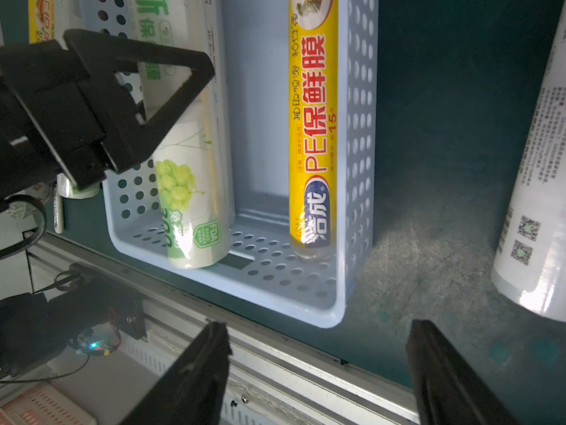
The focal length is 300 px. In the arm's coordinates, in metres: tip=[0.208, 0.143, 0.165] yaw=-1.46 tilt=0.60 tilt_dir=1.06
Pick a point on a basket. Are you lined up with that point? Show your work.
Basket: pixel (301, 288)
Going straight down, the gripper lands at: (408, 220)
Offset right in the picture ≈ -0.056 m
Offset up in the picture ≈ -0.036 m
Picture right, in the arm's axes = (cos(yaw), sin(yaw)) = (cos(-1.46), sin(-1.46)) = (0.111, -0.994)
Picture up, in the arm's axes = (-sin(yaw), cos(yaw)) = (0.994, 0.111)
Move = offset right * picture right + offset up * picture up = -0.056 * (0.111, -0.994) + (-0.036) * (0.994, 0.111) = (-0.042, 0.052) m
Target = tip + move = (0.208, 0.143) + (-0.042, 0.052) = (0.166, 0.195) m
Distance to move = sqrt((-0.042)^2 + 0.052^2) = 0.067 m
Lined up (within 0.02 m)? 0.067 >= 0.02, so no
